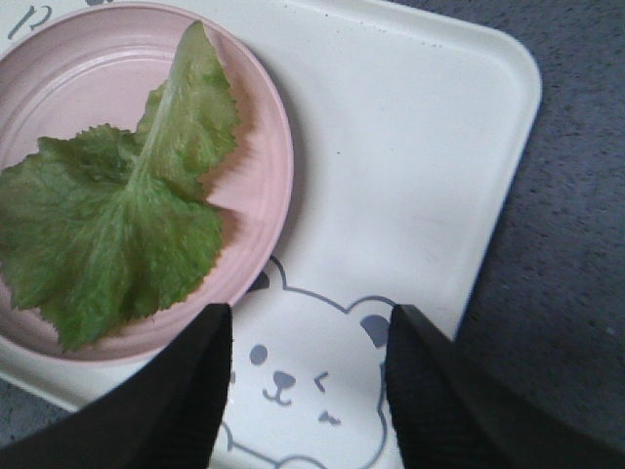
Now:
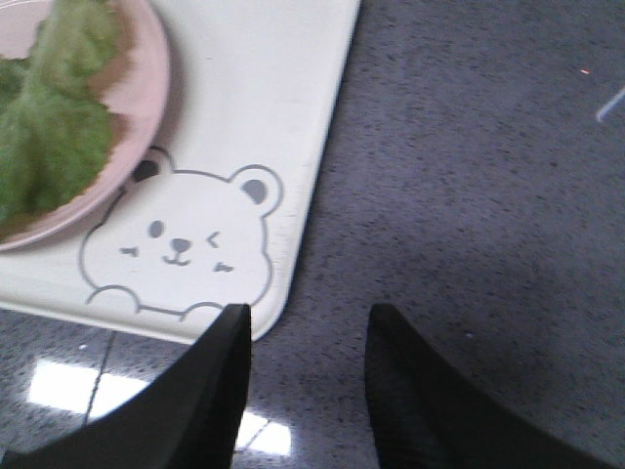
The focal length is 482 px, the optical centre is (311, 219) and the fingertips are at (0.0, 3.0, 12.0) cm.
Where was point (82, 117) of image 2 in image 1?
[190, 219]
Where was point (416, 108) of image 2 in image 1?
[596, 254]
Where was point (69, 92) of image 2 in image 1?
[179, 187]
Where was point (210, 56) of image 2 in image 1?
[340, 150]
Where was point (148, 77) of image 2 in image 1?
[267, 171]
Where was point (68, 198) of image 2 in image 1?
[168, 304]
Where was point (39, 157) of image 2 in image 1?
[141, 255]
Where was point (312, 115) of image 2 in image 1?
[459, 244]
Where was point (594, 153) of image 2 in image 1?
out of view
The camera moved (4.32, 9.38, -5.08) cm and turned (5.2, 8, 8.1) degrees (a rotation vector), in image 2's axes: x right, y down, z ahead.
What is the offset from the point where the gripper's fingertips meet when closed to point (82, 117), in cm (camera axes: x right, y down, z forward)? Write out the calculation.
Match in image 1: (190, 219)
Lens distortion: small
Corrected for the turn = (190, 219) rotated by (-5.2, -8, -8.1) degrees = (119, 287)
Shift in y = 287 − 117 = 170 px
Pixels from centre = 287 − 219 = 68 px
Depth = (focal length × move down − pixels from centre × move ahead) ÷ shift = (482 × 9.38 − 68 × (-5.08)) ÷ 170 = (4521.16 − (-345.44)) ÷ 170 = 4866.6 ÷ 170 = 28.6 cm
Right of the camera = (x − centre x) × depth ÷ focal length = (82 − 311) × 28.6 ÷ 482 = -13.6 cm
Down from the camera = (y − centre y) × depth ÷ focal length = (117 − 219) × 28.6 ÷ 482 = -6.1 cm
From the fingertips = (right, down, depth) − fingertips = (-13.6, -6.1, 28.6) − (0.0, 3.0, 12.0) = (-13.6, -9.1, 16.6) cm
Between the fingers? no
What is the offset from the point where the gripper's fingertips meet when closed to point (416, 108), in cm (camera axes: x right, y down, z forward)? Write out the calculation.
Match in image 1: (596, 254)
Lens distortion: small
Corrected for the turn = (596, 254) rotated by (-5.2, -8, -8.1) degrees = (518, 261)
Shift in y = 261 − 108 = 153 px
Pixels from centre = 261 − 219 = 42 px
Depth = (focal length × move down − pixels from centre × move ahead) ÷ shift = (482 × 9.38 − 42 × (-5.08)) ÷ 153 = (4521.16 − (-213.36)) ÷ 153 = 4734.52 ÷ 153 = 30.9 cm
Right of the camera = (x − centre x) × depth ÷ focal length = (416 − 311) × 30.9 ÷ 482 = 6.7 cm
Down from the camera = (y − centre y) × depth ÷ focal length = (108 − 219) × 30.9 ÷ 482 = -7.1 cm
From the fingertips = (right, down, depth) − fingertips = (6.7, -7.1, 30.9) − (0.0, 3.0, 12.0) = (6.7, -10.1, 18.9) cm
Between the fingers? no
